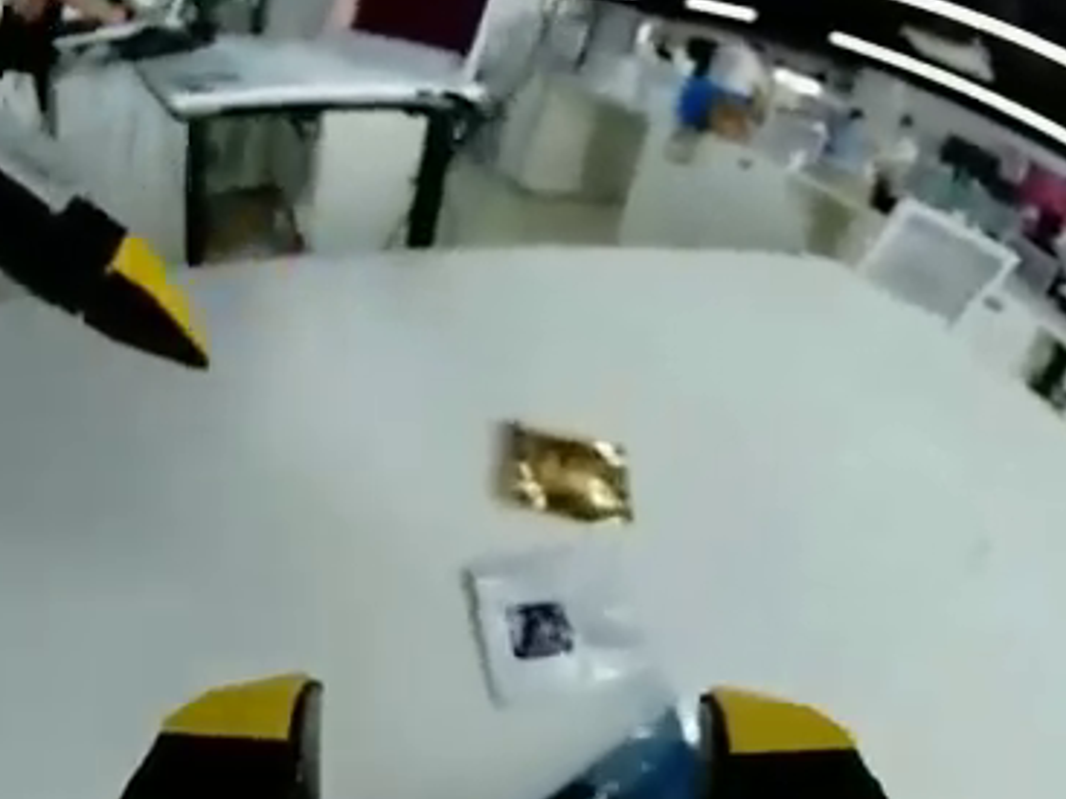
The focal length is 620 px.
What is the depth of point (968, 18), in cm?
242.8
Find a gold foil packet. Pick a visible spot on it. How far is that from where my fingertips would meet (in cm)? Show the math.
Where the fingertips would meet: at (559, 659), depth ~ 12.8 cm
Gold foil packet: at (567, 477), depth ~ 28.5 cm
Forward = object depth - fingertip depth = 28.5 - 12.8 = 15.7 cm
Right of the fingertips ~ 1.7 cm
Down from the fingertips ~ -2.3 cm
Straight-line distance = sqrt(forward**2 + right**2 + down**2) = sqrt(15.7**2 + 1.7**2 + (-2.3)**2) = 16.0 cm
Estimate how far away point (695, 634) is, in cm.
22.2
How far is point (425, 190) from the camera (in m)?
0.68
